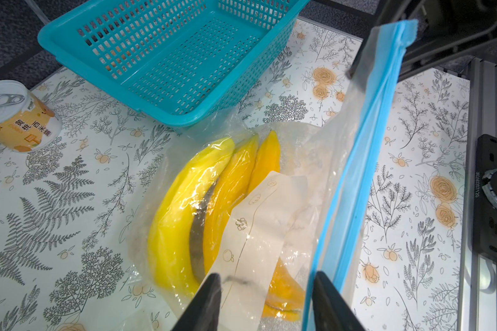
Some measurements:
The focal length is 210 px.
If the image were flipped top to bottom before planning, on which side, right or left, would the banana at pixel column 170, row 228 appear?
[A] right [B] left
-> B
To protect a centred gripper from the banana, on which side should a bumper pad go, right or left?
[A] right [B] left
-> B
